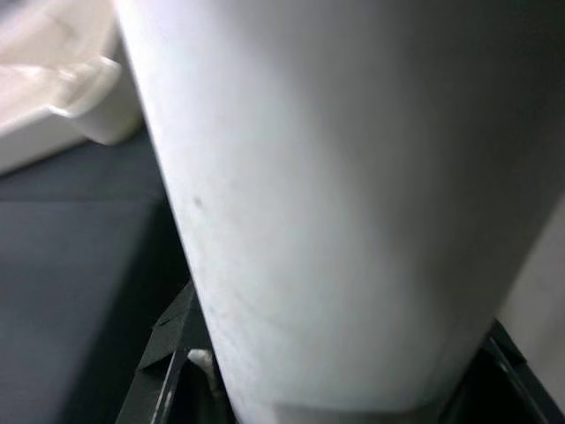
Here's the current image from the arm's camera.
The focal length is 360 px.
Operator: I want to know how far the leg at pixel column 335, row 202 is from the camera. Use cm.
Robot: 4cm
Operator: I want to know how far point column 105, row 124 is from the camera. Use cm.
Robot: 26cm
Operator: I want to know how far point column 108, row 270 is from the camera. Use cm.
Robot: 19cm
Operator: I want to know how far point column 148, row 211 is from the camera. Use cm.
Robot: 21cm
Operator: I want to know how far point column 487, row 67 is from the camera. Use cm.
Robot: 4cm
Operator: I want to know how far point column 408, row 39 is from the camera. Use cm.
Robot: 4cm
